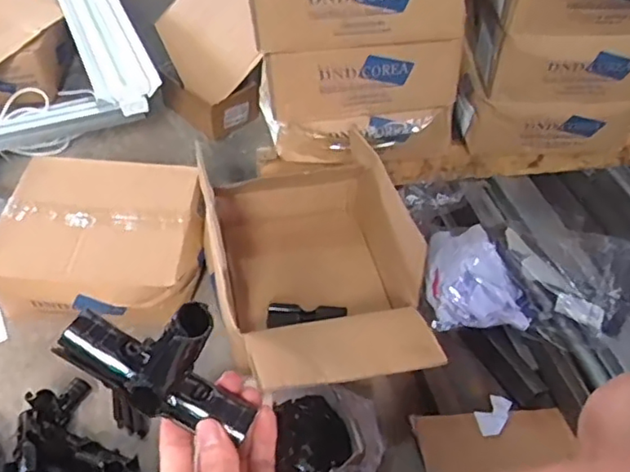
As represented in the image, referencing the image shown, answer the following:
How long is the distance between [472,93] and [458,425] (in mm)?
567

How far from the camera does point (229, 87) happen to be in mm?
1381

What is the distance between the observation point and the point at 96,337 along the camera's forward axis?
1.246 feet

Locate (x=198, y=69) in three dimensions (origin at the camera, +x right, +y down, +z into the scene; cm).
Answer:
(-26.9, -38.6, 138.7)

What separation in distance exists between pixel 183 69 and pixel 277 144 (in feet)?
1.529

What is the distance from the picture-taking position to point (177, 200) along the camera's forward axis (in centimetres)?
106.1

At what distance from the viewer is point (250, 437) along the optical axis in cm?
39.8

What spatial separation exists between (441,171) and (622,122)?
364 mm

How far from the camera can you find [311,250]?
1.097 meters

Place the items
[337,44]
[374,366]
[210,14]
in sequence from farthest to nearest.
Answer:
[210,14], [337,44], [374,366]

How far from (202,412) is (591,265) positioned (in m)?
0.822

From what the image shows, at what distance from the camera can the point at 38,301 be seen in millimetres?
973

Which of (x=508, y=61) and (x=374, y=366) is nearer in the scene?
(x=374, y=366)

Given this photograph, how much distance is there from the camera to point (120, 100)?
1166 millimetres

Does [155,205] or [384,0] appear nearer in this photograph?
[384,0]

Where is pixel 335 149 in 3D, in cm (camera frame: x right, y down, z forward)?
(3.6, -15.2, 104.6)

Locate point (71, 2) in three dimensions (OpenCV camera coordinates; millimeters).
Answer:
(-546, -523, 1349)

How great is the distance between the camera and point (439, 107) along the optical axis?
3.341 ft

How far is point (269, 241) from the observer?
3.585 ft

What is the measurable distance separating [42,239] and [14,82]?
54.5cm

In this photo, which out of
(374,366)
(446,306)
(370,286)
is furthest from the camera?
(370,286)

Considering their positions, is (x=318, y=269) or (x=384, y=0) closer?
(x=384, y=0)

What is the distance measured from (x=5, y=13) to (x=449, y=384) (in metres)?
1.260
